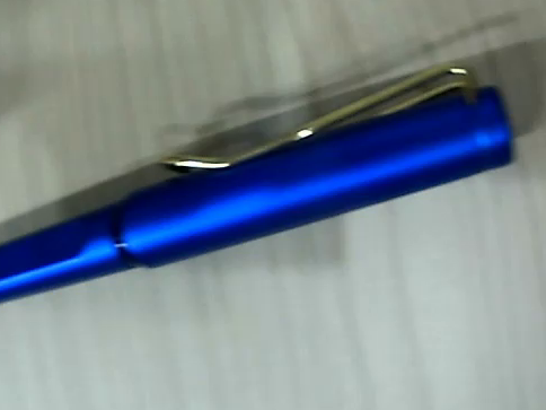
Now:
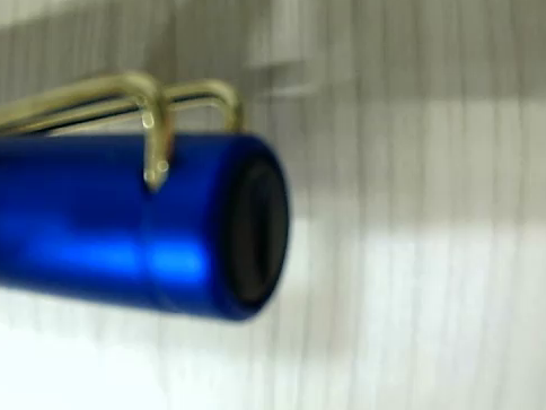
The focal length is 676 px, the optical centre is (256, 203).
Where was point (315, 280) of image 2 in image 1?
[508, 213]
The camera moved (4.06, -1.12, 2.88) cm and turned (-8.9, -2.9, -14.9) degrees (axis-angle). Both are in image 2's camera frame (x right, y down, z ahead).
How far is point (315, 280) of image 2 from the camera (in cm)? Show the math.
Match in image 1: (508, 213)
Lens distortion: too large to triangulate
Estimated depth ≈ 7.3 cm
